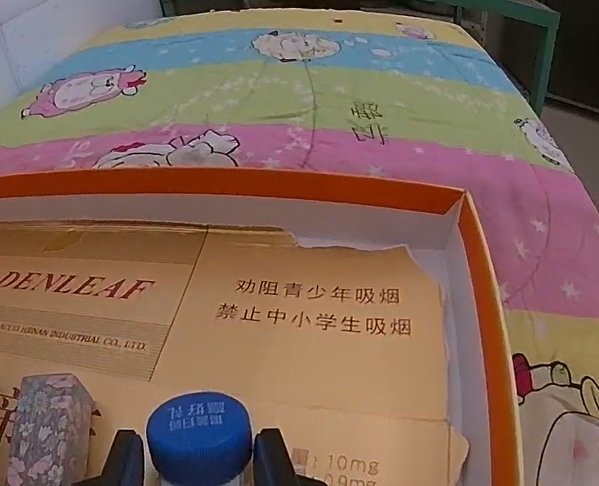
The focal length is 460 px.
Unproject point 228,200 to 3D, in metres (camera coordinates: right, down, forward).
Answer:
(-0.031, -0.019, 0.198)

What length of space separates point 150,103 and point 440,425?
0.302m

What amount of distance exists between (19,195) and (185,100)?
159 mm

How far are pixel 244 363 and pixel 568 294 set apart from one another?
0.509ft

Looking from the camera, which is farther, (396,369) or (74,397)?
(396,369)

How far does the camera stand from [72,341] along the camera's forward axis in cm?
15.5

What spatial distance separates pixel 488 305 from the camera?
0.470ft

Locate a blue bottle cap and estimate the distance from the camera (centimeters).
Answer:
(199, 438), 10.8 centimeters

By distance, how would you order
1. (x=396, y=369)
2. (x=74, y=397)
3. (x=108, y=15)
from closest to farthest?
(x=74, y=397), (x=396, y=369), (x=108, y=15)

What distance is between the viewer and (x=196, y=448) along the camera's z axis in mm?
106

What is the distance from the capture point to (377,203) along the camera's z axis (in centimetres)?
19.0

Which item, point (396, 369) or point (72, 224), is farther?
point (72, 224)

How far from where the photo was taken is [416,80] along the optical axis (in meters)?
0.364

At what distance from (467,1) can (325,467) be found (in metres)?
0.918

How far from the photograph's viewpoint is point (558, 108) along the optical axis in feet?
5.574

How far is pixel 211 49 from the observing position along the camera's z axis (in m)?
0.427

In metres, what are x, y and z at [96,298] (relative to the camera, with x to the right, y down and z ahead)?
(-0.084, 0.022, 0.174)

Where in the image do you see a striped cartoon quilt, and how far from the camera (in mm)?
[318,105], 317 mm

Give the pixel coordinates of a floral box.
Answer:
(49, 438)

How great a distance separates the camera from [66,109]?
1.114 feet
